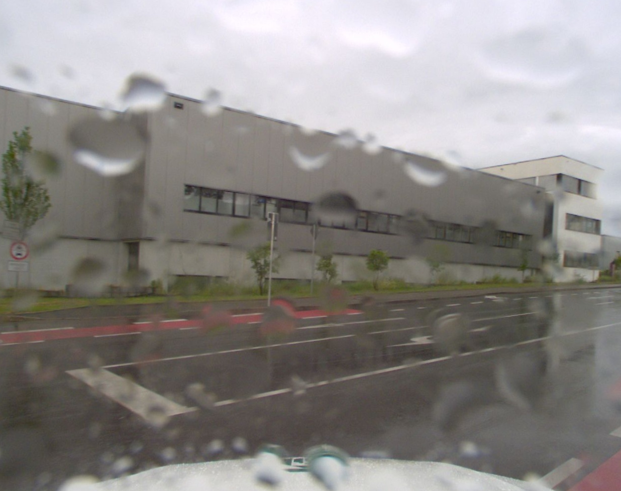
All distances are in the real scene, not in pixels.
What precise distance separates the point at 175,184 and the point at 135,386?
20104 millimetres

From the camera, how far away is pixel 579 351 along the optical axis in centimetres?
973

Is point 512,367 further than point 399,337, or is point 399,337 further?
point 399,337

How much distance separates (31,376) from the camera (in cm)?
1454

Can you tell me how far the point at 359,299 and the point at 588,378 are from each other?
503 inches

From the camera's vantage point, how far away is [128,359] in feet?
25.9

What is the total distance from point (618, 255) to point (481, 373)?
242 feet

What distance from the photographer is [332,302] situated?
1846cm

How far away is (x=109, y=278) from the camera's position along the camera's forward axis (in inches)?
1100

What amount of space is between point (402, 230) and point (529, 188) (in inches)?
634

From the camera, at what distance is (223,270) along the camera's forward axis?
26.7 meters

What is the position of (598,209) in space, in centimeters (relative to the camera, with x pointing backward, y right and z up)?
(-5294, 3084, 372)

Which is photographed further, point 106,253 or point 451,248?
point 451,248

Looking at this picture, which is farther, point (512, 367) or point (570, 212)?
point (570, 212)

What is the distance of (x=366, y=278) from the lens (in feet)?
98.6

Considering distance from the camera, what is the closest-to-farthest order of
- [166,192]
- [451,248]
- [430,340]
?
1. [430,340]
2. [166,192]
3. [451,248]

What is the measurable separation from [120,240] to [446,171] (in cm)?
2397

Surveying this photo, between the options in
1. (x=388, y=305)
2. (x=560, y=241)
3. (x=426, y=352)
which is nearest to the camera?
(x=426, y=352)

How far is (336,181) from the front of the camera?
31.2 metres

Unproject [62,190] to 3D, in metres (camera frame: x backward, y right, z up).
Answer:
(-26.46, -13.69, 2.96)

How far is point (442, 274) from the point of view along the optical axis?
34.4 meters

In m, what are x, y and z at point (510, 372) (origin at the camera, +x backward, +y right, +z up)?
(-7.44, 3.08, -1.95)

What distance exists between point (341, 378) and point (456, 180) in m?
33.8
